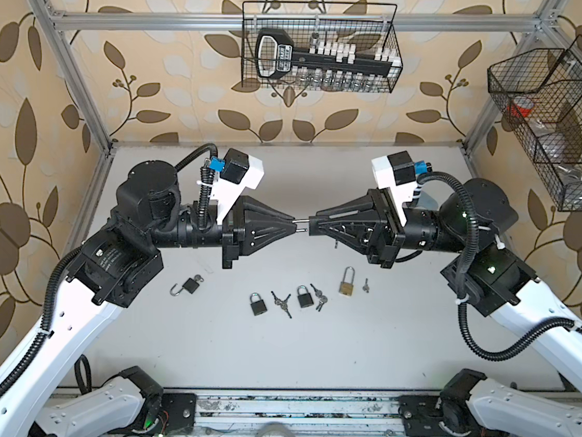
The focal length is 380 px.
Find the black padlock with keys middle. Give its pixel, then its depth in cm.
(304, 299), 90.7 cm
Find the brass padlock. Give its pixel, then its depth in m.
(345, 288), 0.919 m
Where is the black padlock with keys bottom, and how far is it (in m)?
(259, 307), 0.893 m
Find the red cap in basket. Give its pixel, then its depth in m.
(520, 106), 0.892 m
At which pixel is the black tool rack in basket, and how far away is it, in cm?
(277, 54), 86.1 cm
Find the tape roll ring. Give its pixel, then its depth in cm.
(286, 429), 74.5 cm
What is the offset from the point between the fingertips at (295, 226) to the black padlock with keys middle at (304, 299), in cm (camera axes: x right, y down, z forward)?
5.1, 21.5, 38.0
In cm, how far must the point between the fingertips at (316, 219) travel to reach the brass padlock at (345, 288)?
46.2
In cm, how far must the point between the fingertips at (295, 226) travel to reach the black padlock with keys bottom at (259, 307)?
43.6
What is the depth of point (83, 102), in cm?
113.1
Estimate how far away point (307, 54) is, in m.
0.84
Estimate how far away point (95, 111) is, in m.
1.17
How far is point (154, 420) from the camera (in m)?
0.69
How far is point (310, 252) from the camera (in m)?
0.52
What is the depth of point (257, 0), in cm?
91.2
